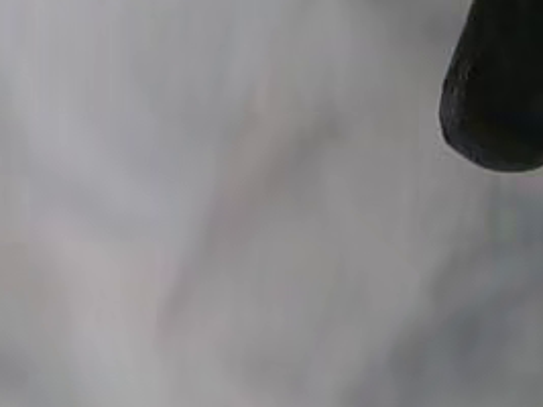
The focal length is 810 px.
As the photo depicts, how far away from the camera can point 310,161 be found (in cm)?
67.4

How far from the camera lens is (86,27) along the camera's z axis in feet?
2.102

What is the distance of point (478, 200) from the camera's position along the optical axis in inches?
27.72

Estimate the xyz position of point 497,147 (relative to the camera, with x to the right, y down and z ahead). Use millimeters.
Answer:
(28, -7, 106)

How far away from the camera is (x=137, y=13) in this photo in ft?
2.100

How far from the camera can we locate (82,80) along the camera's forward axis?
65.0 cm

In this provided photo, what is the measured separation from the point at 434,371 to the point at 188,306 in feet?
0.746

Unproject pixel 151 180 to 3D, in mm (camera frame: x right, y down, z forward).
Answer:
(-99, -19, 664)

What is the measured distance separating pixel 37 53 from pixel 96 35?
0.169ft

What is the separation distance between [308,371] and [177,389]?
117 mm

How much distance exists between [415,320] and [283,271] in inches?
4.89

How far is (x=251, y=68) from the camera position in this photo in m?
0.642

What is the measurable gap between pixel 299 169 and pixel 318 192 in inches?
0.96

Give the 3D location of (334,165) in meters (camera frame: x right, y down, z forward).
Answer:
(0.050, -0.030, 0.677)

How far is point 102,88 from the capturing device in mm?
651

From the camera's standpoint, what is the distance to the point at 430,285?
2.349ft

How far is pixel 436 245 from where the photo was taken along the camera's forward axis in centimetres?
70.7
